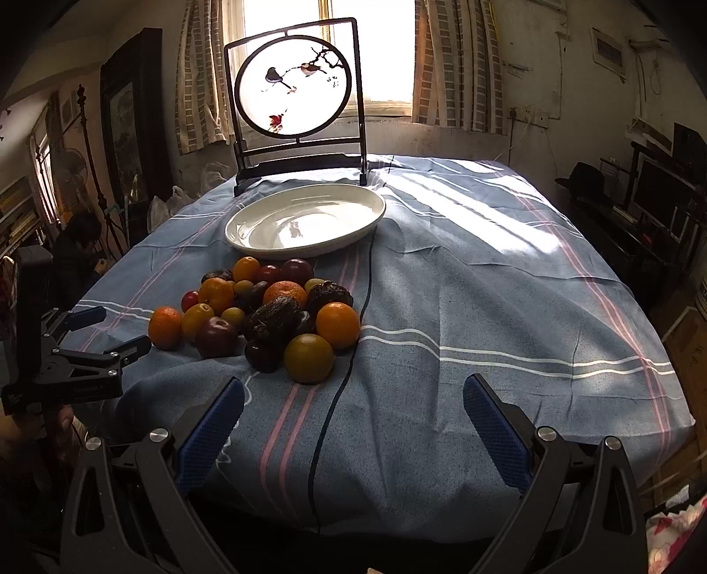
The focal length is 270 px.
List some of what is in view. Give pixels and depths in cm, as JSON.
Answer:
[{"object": "empty white plate", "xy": [305, 221], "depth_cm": 43.7}, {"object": "bird-painted screen", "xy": [294, 88], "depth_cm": 52.1}]

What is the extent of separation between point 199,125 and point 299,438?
1.514 m

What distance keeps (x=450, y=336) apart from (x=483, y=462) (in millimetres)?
120

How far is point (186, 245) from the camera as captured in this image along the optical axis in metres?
0.433

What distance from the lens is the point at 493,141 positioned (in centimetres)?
103.7

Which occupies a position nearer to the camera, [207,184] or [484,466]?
[484,466]

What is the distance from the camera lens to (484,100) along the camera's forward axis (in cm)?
83.6

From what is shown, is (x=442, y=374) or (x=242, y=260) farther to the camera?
(x=242, y=260)

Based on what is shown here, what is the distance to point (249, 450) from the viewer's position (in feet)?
0.506

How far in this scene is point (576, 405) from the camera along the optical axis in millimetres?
149

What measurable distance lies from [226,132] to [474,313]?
1.503 metres

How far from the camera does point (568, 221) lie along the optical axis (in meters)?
0.416

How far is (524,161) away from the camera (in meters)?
1.052

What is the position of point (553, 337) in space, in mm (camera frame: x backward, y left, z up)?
(-216, -196, -37)

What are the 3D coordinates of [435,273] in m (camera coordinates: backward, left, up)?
(-0.306, -0.093, 0.032)

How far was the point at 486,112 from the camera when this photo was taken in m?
0.871

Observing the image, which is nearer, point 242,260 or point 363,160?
point 242,260

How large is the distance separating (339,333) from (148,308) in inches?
11.34
